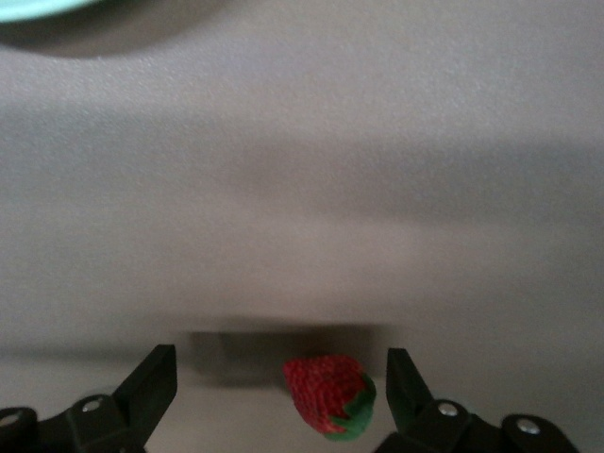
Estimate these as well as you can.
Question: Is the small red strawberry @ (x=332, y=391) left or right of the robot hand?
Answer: right

